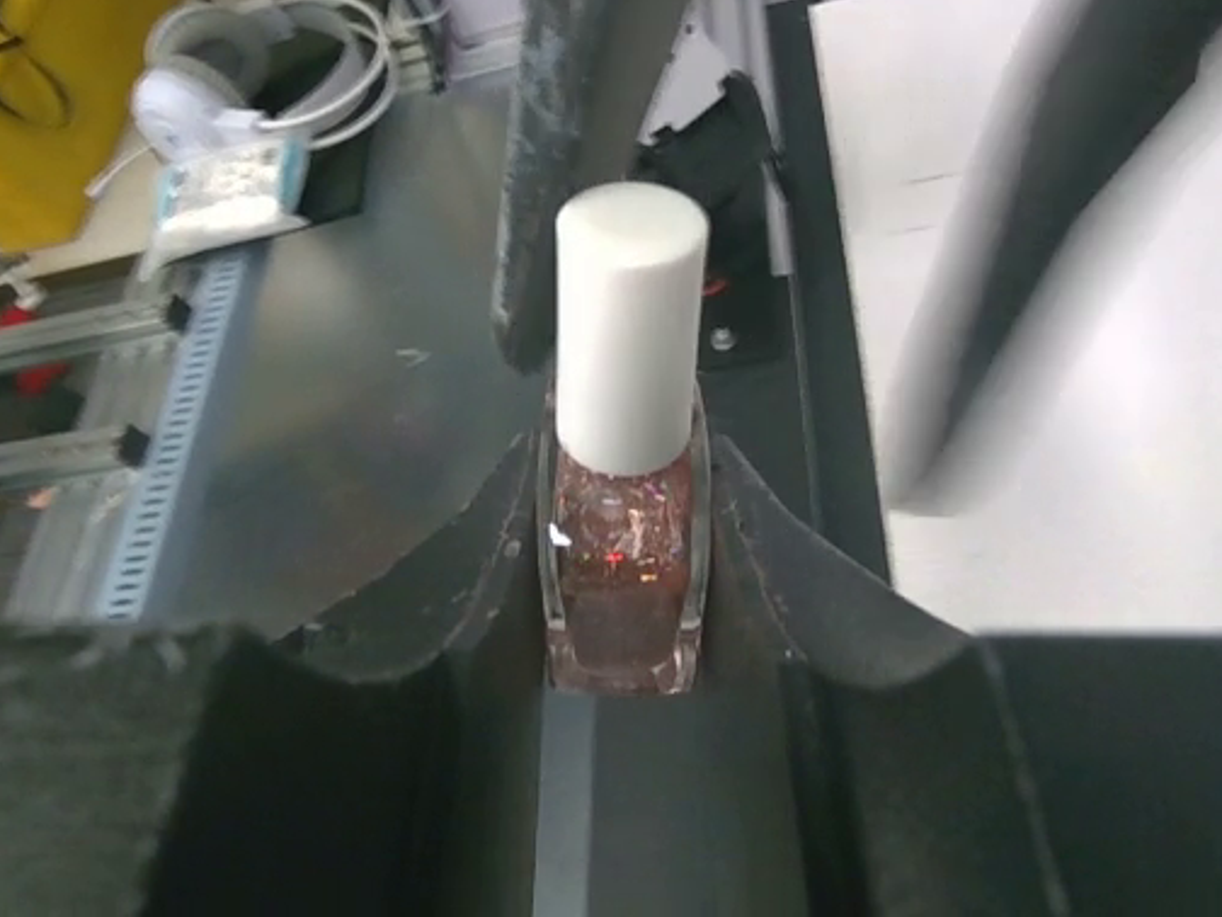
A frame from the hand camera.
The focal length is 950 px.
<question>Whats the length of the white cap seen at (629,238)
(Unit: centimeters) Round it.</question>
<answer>3 cm.</answer>
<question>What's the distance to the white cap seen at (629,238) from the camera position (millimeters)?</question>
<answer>The camera is 92 mm from the white cap seen at (629,238).</answer>
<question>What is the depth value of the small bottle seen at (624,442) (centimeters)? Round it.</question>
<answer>Roughly 10 cm from the viewpoint.</answer>
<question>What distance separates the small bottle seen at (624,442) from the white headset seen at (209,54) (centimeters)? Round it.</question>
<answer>It's about 88 cm.</answer>
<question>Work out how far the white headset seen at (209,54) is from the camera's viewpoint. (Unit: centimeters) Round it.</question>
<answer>Estimated at 85 cm.</answer>
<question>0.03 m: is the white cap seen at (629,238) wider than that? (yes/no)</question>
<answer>No.</answer>
